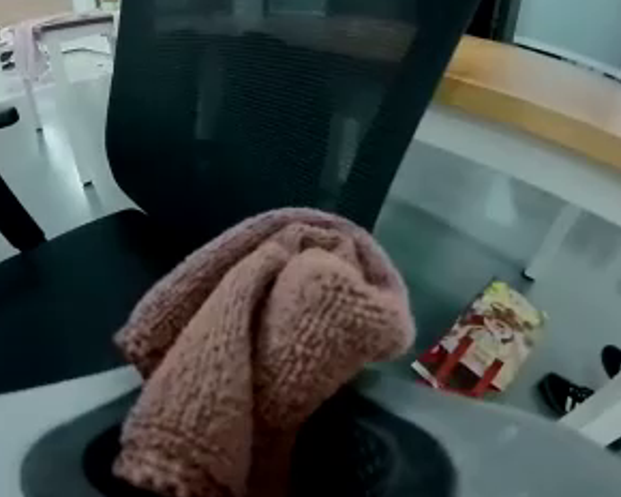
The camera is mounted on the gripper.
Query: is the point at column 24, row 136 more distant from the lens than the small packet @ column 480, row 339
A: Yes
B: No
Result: A
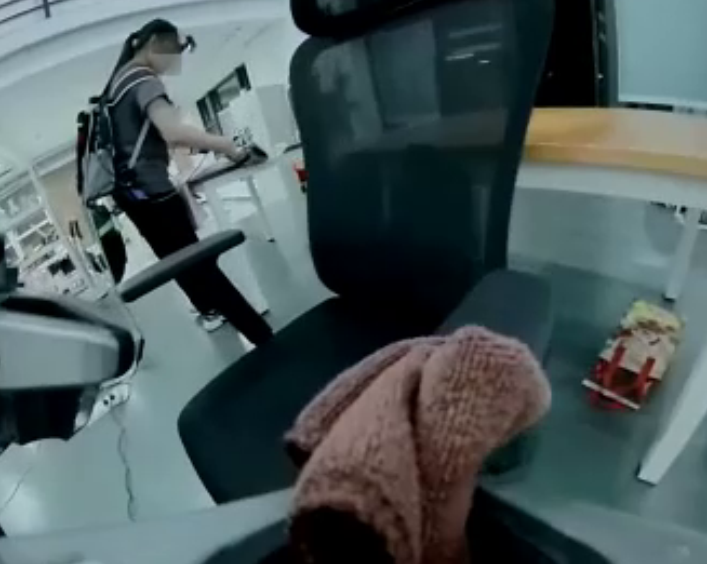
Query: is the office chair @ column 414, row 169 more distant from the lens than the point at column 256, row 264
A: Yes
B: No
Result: B
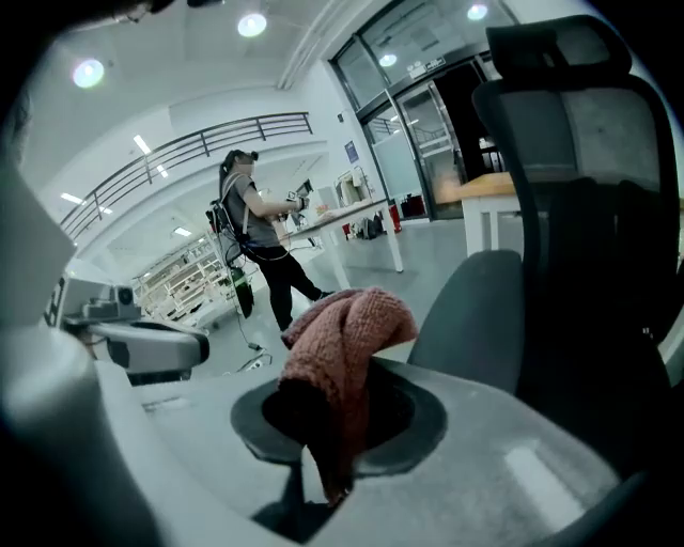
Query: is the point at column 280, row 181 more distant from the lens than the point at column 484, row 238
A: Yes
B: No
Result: A
